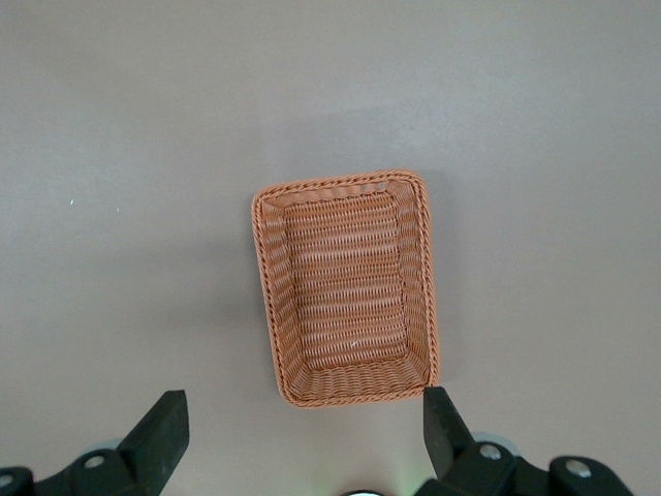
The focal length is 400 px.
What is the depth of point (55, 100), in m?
0.590
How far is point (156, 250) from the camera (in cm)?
62.7
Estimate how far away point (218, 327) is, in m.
0.647
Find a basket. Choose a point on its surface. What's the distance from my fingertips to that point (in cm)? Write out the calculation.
Where the fingertips would meet: at (306, 395), depth ≈ 16.4 cm
Basket: at (343, 242), depth ≈ 61.3 cm
Ahead = object depth − fingertip depth = 61.3 − 16.4 = 44.9 cm
Right of the fingertips ≈ 2.7 cm
Down from the fingertips ≈ -7.1 cm
Total distance = √(ahead² + right² + down²) = √(44.9² + 2.7² + (-7.1)²) = 45.5 cm
